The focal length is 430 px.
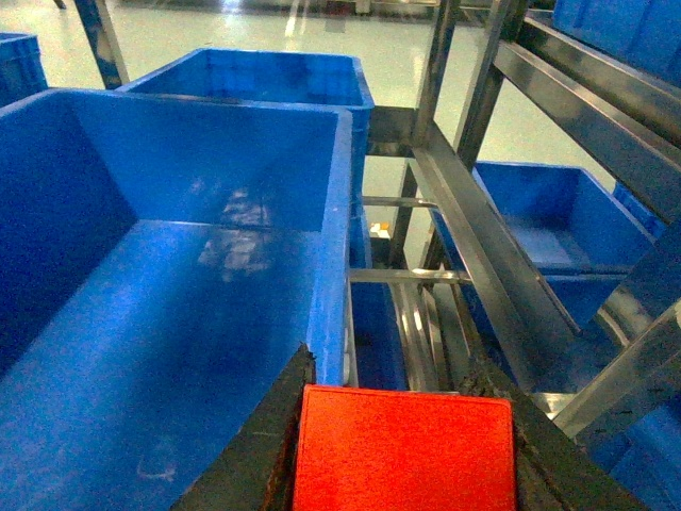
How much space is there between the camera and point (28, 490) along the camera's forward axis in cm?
30.6

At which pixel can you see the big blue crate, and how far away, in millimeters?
(161, 320), 447 millimeters

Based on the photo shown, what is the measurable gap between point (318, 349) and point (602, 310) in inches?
9.00

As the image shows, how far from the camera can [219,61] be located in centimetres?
87.7

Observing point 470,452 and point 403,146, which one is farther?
point 403,146

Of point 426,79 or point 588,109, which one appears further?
point 426,79

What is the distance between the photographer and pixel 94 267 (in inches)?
19.92

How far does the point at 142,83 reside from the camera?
0.591 m

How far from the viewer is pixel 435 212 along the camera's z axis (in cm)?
81.5

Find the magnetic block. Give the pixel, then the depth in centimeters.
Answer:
(404, 448), 6.8 centimeters

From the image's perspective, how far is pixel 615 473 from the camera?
0.604 metres

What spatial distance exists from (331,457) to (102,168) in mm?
603

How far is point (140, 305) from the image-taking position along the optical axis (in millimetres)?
463

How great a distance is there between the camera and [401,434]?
0.225ft

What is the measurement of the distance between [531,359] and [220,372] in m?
0.323

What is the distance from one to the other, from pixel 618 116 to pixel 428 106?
0.515 m

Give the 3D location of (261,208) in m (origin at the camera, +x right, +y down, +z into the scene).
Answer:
(-0.122, -0.077, 0.579)

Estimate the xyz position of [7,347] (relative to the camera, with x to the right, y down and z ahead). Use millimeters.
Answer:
(-328, 79, 402)

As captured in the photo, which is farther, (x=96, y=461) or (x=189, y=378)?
(x=189, y=378)
